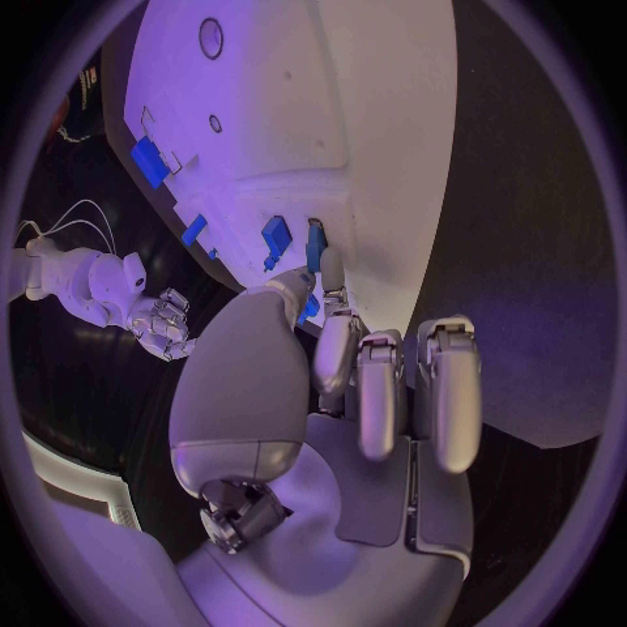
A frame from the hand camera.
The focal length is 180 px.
Query: Please determine whether point (x=349, y=183) is closer to the camera than point (x=417, y=276). (Y/N)
Result: Y
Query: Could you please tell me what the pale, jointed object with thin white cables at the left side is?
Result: A robot arm and hand
Query: In terms of distance to the camera, which is greater: point (x=204, y=252) or the small blue peg at pixel (x=314, y=244)?
Result: Point (x=204, y=252) lies farther out.
Query: How far is point (x=315, y=301) from where the picture was taken (millimetres)?
Result: I'd say 226 mm.
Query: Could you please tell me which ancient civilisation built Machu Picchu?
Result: The Inca
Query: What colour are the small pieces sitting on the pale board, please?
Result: The small pieces are blue.
Query: Distance between point (x=204, y=252) and the small blue peg at pixel (x=314, y=244) please
[millimetres]
Result: Looks like 409 mm.
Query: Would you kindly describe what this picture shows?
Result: A robotic hand reaches toward small pieces on a pale board, with another robot arm off to the left and a dark surface around them.
